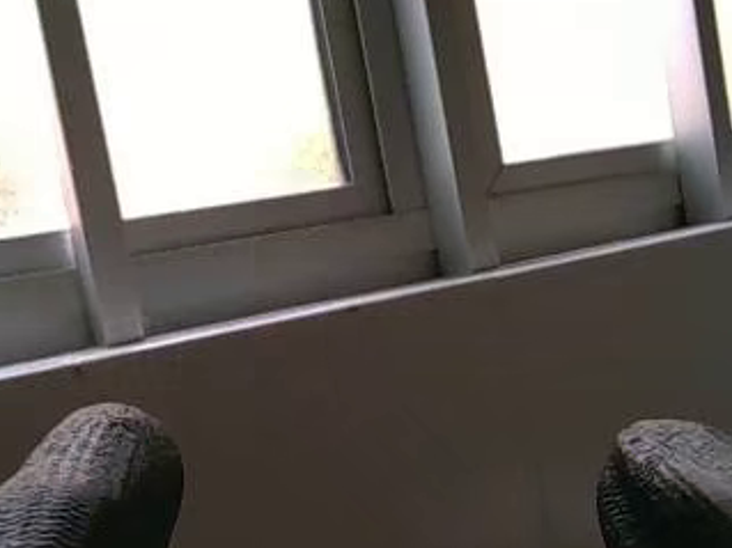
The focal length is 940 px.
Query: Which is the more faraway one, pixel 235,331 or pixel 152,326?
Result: pixel 152,326
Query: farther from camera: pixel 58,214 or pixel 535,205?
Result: pixel 535,205
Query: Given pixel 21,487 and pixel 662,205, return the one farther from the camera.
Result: pixel 662,205
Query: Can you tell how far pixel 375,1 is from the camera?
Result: 53.5 cm
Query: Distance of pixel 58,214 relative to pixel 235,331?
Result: 12.6 cm
